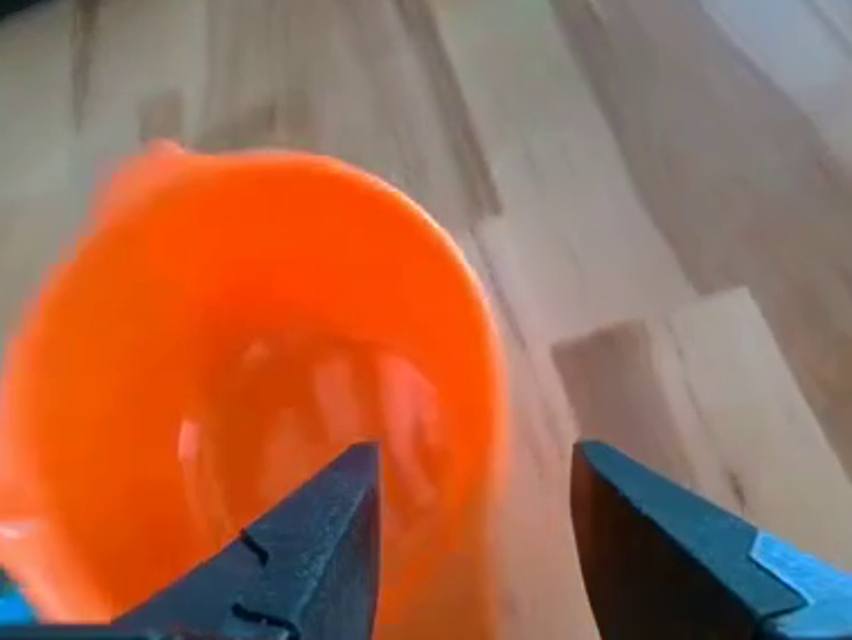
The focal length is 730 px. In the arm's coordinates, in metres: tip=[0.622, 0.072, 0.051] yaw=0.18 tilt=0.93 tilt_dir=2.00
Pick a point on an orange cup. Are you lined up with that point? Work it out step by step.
Orange cup: at (258, 332)
Where the gripper would land if it went straight down: (539, 549)
Gap right in the image ≈ -0.054 m
Gap up in the image ≈ 0.045 m
Image right, in the arm's axes = (cos(yaw), sin(yaw)) = (cos(0.18), sin(0.18)) = (0.984, 0.179)
Image up, in the arm's axes = (-sin(yaw), cos(yaw)) = (-0.179, 0.984)
Move = gap right × image right + gap up × image up = -0.054 × (0.984, 0.179) + 0.045 × (-0.179, 0.984) = (-0.061, 0.035) m
Goal = tip + move = (0.622, 0.072) + (-0.061, 0.035) = (0.561, 0.107) m
Length of the move = √((-0.061)² + 0.035²) = 0.070 m
Lined up (within 0.02 m)? 0.070 ≥ 0.02, so no
